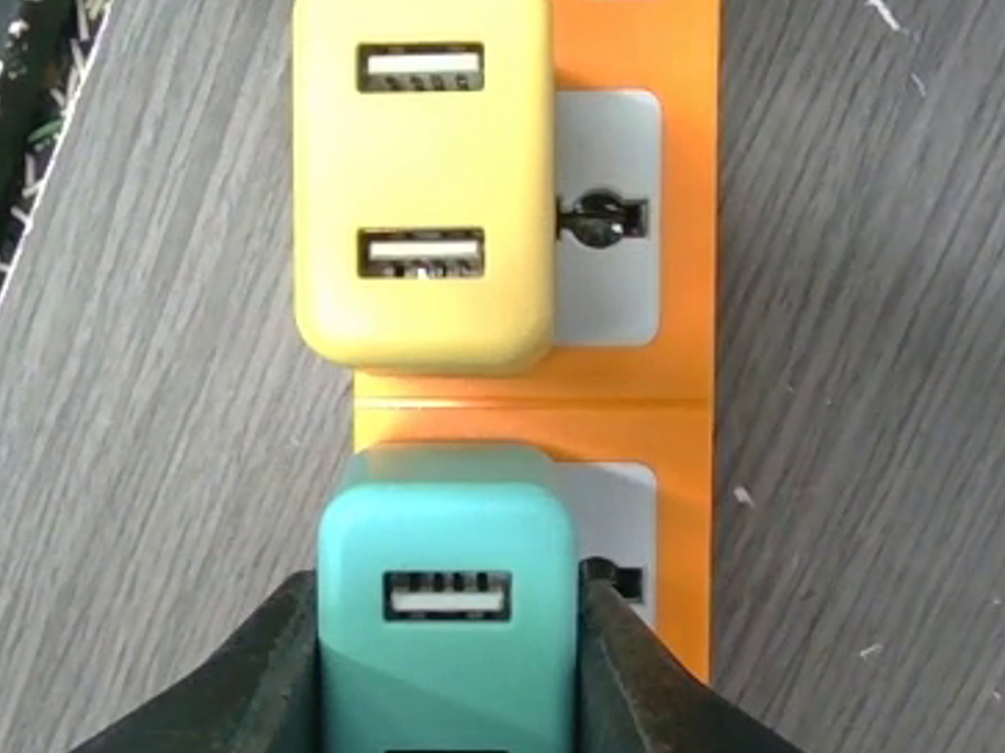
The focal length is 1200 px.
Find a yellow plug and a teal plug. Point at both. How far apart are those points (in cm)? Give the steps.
Yellow plug: at (422, 84), depth ≈ 11.7 cm
Teal plug: at (447, 568), depth ≈ 11.6 cm
Offset in the image plane ≈ 4.7 cm
Depth offset = 11.7 − 11.6 = 0.1 cm
Total distance = √(offset in the image plane² + depth offset²) = √(4.7² + 0.1²) = 4.7 cm
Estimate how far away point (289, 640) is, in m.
0.118
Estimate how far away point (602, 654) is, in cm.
11.5
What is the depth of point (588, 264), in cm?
15.8
